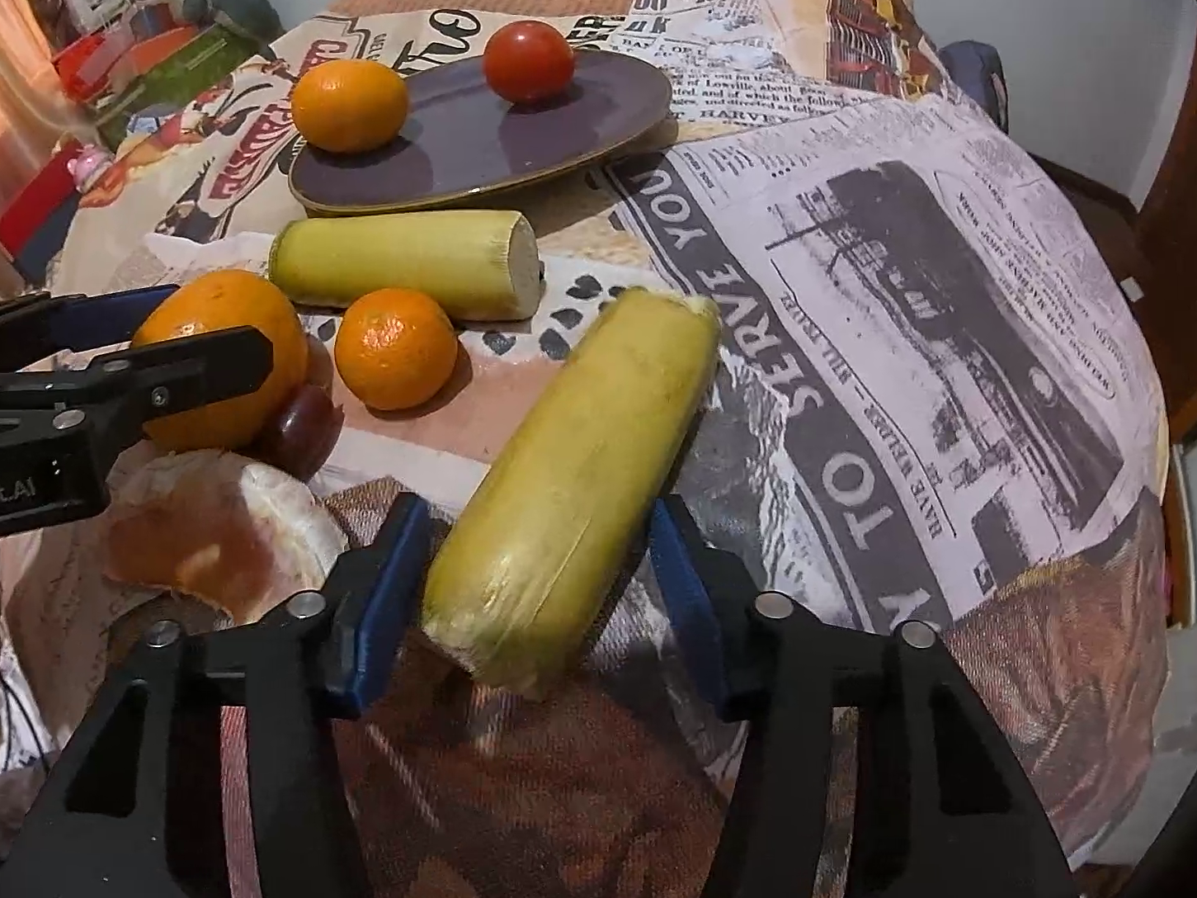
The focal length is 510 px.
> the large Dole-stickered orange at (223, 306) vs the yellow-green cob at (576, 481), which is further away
the large Dole-stickered orange
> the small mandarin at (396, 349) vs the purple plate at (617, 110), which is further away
the purple plate
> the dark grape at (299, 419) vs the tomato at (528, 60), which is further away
the tomato
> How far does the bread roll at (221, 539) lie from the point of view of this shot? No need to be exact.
roughly 0.11 meters
